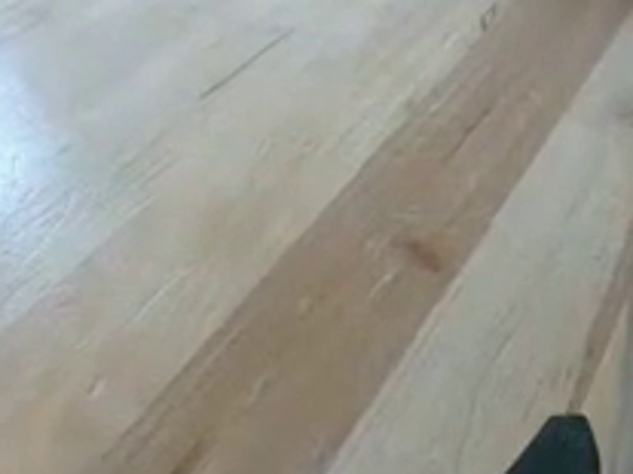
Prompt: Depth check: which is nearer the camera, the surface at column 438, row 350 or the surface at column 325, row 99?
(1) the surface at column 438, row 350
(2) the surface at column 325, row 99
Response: 1

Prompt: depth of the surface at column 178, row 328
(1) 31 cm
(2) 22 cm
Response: 2

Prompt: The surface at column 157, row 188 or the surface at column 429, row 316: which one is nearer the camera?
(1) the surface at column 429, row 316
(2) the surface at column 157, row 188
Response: 1

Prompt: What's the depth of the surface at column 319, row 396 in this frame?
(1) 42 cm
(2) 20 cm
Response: 2

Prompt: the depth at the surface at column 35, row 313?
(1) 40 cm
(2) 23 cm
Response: 2

